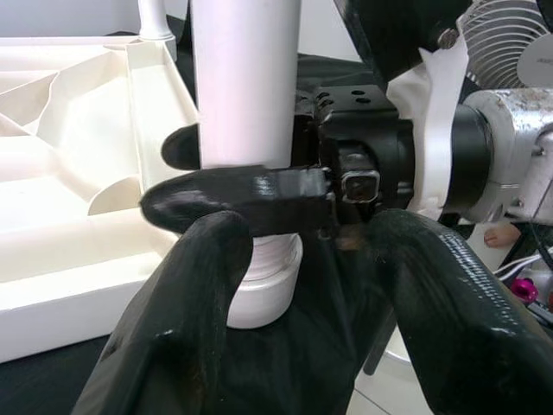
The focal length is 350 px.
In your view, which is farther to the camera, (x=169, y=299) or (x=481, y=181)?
(x=481, y=181)

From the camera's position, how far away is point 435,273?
0.215ft

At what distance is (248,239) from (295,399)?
0.092 meters

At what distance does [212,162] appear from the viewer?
13.9 cm

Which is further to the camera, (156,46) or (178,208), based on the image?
(156,46)

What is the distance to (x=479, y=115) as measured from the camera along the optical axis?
0.463ft

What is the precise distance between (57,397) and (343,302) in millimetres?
140

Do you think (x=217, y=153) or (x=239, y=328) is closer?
(x=217, y=153)

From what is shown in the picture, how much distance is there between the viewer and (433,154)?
0.412 feet

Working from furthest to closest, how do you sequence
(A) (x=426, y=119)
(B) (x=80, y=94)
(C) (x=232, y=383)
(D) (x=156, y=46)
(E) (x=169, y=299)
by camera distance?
(D) (x=156, y=46) > (B) (x=80, y=94) > (C) (x=232, y=383) > (A) (x=426, y=119) > (E) (x=169, y=299)

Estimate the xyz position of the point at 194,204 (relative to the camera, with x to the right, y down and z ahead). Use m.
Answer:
(-0.030, -0.001, 0.123)

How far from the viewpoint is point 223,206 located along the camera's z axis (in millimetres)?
123

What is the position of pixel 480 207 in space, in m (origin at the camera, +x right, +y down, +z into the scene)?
(0.085, 0.000, 0.150)

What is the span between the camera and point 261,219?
4.89 inches

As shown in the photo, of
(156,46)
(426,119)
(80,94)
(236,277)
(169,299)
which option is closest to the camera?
(169,299)

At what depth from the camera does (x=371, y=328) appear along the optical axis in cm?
19.3

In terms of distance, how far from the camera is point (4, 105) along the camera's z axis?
10.63 inches

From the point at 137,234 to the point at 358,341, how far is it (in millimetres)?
124

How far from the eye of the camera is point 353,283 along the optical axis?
0.212 meters

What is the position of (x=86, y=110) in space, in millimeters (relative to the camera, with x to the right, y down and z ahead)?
(-168, -85, 300)

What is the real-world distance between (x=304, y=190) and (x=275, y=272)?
0.198 feet

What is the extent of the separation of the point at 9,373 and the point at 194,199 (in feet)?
0.363

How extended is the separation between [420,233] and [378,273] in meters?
0.020
